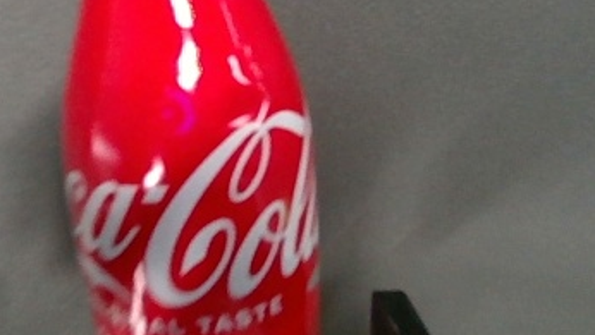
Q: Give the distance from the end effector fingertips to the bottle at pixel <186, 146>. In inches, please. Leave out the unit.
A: 2.3
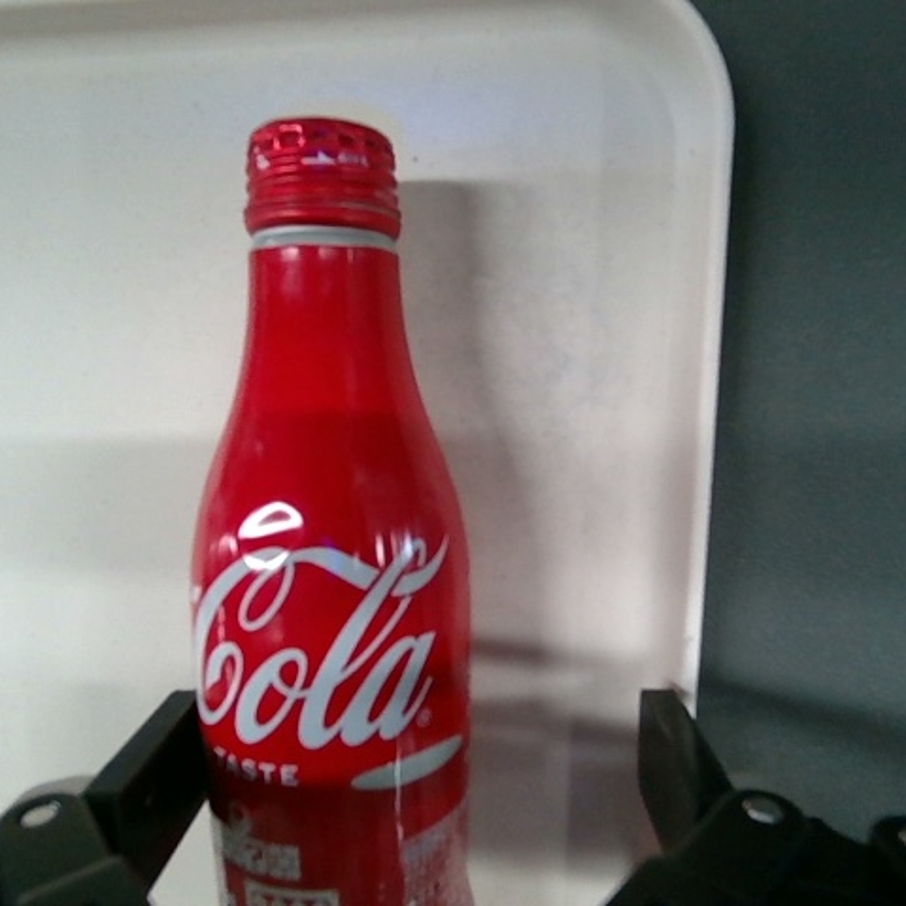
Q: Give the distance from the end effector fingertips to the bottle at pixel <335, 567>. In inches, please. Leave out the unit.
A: 2.1
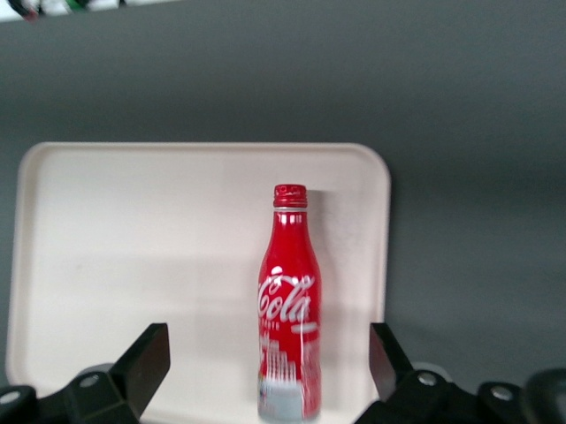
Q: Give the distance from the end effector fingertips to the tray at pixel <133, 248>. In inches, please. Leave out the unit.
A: 9.9
